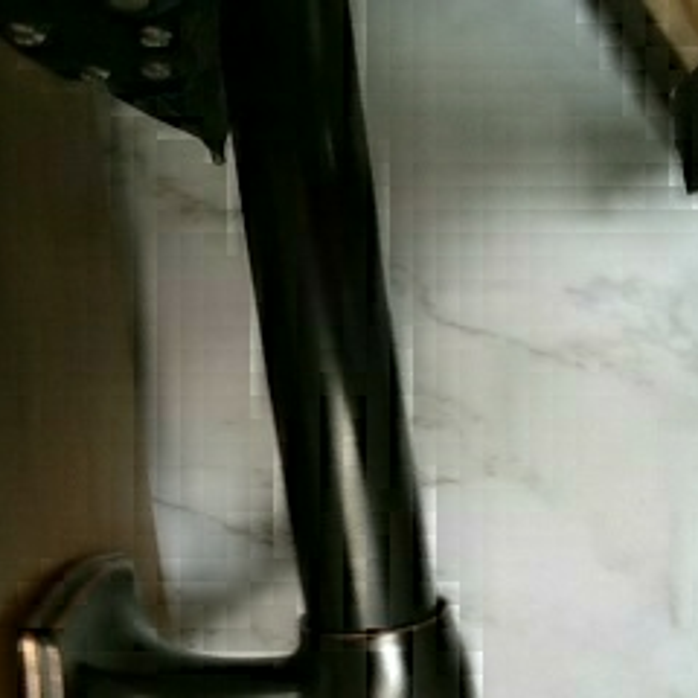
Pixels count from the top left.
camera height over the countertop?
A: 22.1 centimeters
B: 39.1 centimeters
A: 22.1 centimeters
